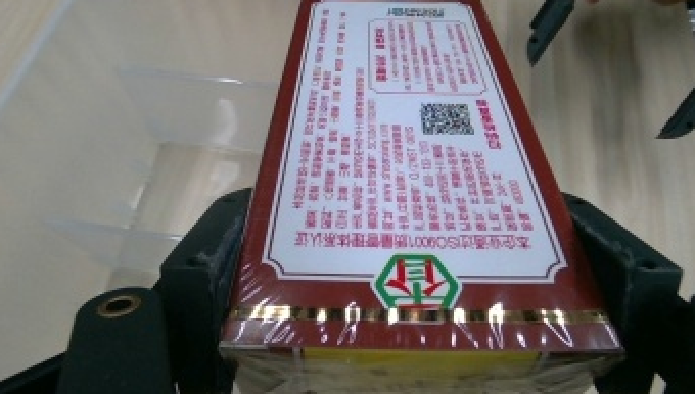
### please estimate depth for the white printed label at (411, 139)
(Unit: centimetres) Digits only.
8.8

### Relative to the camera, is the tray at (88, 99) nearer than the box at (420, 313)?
no

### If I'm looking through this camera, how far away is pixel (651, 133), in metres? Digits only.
0.271

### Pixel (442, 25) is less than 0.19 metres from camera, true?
yes

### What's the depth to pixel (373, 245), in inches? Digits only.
2.8

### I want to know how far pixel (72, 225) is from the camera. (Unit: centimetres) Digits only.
17.8

